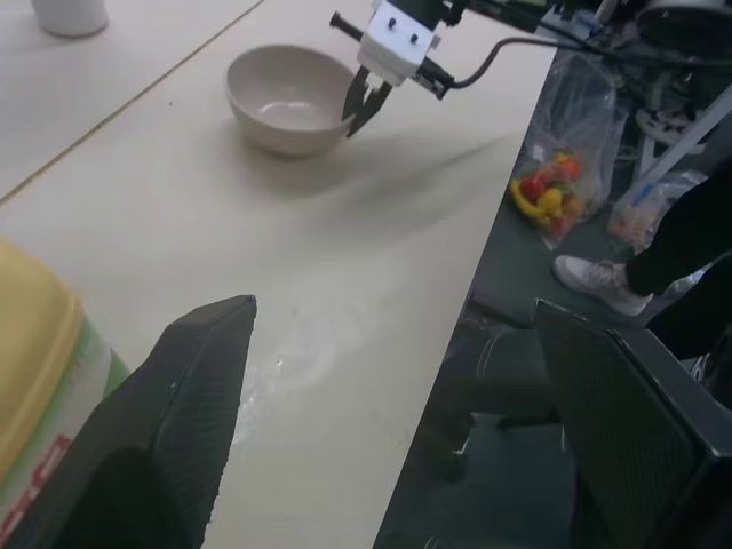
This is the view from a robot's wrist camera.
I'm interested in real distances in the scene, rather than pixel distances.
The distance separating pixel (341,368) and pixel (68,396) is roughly 196 millimetres.
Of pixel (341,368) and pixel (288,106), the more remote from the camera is pixel (288,106).
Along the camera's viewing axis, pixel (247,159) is 419 millimetres out.
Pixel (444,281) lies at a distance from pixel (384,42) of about 192 millimetres.
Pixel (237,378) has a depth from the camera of 88 millimetres.
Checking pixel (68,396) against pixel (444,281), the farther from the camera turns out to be pixel (444,281).
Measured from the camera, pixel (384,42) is 307 millimetres away.
